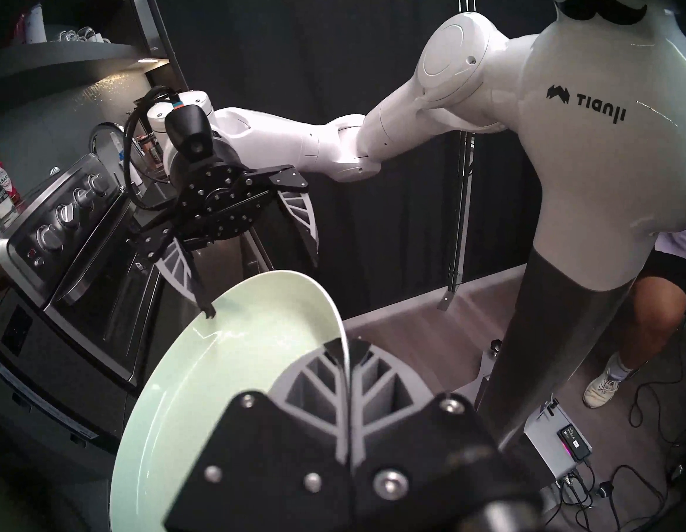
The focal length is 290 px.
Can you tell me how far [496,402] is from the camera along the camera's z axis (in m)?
0.460

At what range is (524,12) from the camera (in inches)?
27.87

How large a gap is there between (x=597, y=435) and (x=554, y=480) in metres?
0.522

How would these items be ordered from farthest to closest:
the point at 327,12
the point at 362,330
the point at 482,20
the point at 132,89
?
the point at 132,89 > the point at 362,330 > the point at 327,12 > the point at 482,20

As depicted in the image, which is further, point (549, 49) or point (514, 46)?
point (514, 46)

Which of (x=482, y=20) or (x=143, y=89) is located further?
(x=143, y=89)

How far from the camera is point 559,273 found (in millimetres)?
249

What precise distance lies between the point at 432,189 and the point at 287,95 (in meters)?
0.653

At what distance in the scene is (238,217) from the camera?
267 millimetres

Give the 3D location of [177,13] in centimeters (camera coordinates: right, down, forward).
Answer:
(-40.3, -61.2, 55.5)

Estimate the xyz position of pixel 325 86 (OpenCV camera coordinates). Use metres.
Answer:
(-0.051, -0.509, 0.772)

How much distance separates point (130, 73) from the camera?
1.825 m

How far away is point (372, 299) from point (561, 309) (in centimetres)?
122.2

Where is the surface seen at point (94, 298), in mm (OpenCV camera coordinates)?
(-412, 53, 420)

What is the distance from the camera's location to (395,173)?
1041mm

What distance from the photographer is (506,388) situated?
415 mm

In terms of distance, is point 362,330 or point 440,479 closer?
point 440,479

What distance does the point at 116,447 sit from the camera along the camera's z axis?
0.345 metres

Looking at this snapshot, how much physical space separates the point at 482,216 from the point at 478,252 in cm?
23.4

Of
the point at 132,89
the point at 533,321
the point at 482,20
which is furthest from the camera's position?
the point at 132,89

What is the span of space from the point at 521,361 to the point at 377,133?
0.379 m

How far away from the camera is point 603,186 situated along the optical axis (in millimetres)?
167

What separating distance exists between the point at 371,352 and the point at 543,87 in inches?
8.88
